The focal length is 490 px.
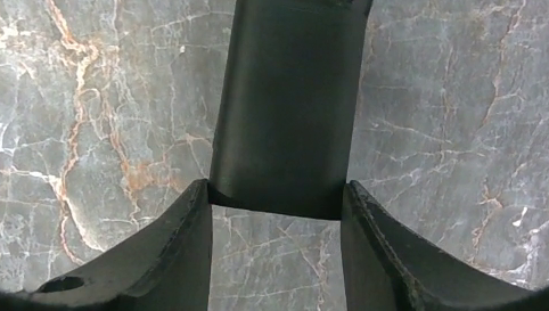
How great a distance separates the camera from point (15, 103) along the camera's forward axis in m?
0.160

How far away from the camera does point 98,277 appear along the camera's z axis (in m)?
0.078

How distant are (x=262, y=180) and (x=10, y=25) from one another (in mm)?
91

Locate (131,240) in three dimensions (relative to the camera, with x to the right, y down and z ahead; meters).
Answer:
(-0.028, 0.017, 0.098)

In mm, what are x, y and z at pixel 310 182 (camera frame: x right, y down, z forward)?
(10, 8, 142)

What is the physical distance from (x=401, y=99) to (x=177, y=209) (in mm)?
95

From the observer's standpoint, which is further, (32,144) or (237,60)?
(32,144)

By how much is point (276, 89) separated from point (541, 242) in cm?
14.2

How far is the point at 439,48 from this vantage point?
0.551 feet

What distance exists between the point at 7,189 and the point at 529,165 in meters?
0.193

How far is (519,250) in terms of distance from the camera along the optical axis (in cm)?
20.7

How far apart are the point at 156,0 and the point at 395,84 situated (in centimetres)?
8.5

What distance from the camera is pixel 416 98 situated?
174 millimetres

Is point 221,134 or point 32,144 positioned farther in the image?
point 32,144

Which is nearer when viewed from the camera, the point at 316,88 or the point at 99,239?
the point at 316,88

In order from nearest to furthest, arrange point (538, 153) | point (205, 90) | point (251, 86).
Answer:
point (251, 86)
point (205, 90)
point (538, 153)

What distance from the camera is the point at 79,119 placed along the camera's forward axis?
6.46 inches

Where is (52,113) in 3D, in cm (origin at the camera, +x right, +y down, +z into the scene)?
(-7.3, -1.4, 16.2)

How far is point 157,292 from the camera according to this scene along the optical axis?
2.88 inches

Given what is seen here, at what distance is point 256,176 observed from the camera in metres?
0.141

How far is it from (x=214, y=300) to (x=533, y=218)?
134mm

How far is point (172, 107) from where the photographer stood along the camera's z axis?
6.54 inches

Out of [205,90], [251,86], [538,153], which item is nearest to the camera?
[251,86]
